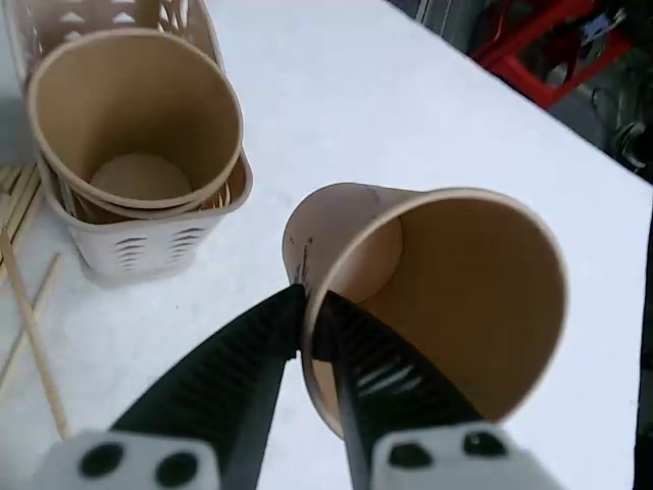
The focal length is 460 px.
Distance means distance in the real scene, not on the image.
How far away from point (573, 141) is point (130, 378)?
508mm

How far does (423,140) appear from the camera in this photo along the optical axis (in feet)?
1.433

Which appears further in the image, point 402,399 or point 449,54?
point 449,54

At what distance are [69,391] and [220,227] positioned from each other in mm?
141

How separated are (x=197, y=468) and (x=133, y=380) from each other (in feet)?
0.838

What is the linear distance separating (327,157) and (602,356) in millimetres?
348

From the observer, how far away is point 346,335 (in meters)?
0.115

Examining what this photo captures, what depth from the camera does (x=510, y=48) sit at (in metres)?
1.432

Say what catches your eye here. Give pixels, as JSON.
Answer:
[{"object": "held cup", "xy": [460, 276]}]

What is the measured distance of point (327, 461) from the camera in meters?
0.337

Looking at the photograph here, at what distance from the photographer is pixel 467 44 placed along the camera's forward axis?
1.574 meters

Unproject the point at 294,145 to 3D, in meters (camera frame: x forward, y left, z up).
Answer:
(0.379, 0.034, 0.082)

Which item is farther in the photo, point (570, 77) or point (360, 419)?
point (570, 77)

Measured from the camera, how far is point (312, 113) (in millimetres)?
393

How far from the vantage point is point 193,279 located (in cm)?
32.5

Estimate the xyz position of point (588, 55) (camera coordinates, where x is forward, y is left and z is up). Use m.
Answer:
(1.513, -0.827, 0.622)

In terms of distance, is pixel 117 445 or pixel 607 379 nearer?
pixel 117 445

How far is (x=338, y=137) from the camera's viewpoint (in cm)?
39.8
